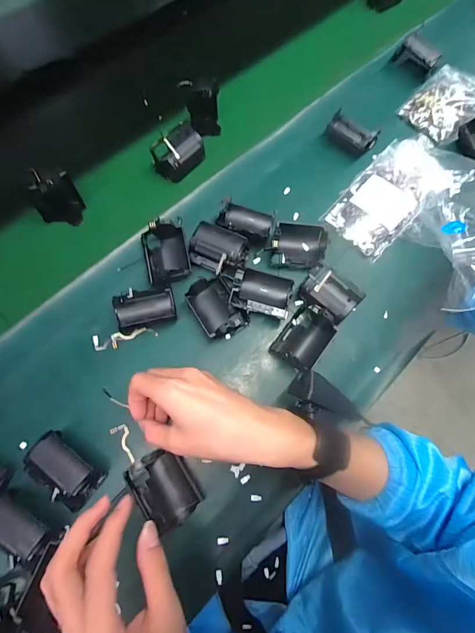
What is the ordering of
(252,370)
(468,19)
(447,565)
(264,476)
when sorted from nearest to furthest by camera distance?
(447,565) → (264,476) → (252,370) → (468,19)

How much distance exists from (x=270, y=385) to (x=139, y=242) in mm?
246

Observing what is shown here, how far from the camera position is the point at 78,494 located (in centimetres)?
32.1

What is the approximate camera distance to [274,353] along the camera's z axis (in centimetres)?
40.6

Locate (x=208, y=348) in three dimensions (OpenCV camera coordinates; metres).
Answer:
(-0.035, 0.038, 0.401)

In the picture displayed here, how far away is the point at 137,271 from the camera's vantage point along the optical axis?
16.55 inches

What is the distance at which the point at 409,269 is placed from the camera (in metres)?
0.439

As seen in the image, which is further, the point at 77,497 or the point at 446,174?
the point at 446,174

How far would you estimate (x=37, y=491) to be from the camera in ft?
1.067

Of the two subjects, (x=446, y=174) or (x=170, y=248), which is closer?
(x=170, y=248)

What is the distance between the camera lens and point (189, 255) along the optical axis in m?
0.416

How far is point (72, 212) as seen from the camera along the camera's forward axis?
44.8cm

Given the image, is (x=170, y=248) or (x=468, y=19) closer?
(x=170, y=248)

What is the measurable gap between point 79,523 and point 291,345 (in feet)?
0.872

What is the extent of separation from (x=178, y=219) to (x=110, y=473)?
1.027 feet

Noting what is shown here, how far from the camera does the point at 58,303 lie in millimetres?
390

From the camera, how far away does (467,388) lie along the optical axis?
42.42 inches

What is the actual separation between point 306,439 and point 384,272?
264 mm

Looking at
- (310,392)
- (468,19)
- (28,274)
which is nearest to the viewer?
(310,392)

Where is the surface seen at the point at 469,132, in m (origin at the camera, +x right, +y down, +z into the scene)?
(0.340, -0.270, 0.488)

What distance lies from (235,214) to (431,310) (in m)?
0.284

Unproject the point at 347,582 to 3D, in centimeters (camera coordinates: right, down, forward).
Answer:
(11.1, 26.7, 33.5)

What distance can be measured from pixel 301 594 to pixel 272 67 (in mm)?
832
